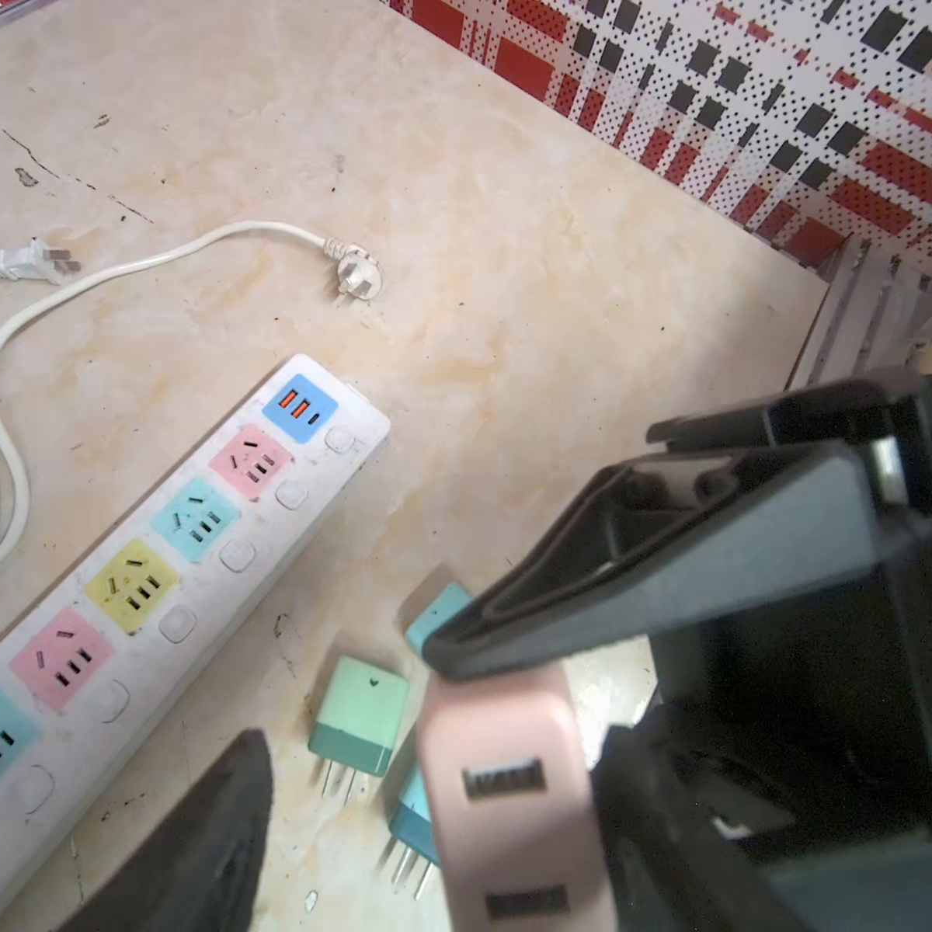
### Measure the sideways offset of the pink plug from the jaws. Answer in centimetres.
1.2 cm right.

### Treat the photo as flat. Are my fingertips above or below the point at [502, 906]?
Above.

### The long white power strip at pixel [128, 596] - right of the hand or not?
No.

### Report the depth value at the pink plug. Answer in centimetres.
About 8.0 cm.

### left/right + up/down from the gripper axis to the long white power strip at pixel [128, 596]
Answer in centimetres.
15.3 cm left, 9.0 cm down.

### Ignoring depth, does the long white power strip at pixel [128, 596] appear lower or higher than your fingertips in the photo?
Higher.

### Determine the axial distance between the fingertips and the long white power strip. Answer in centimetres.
About 15.0 cm.

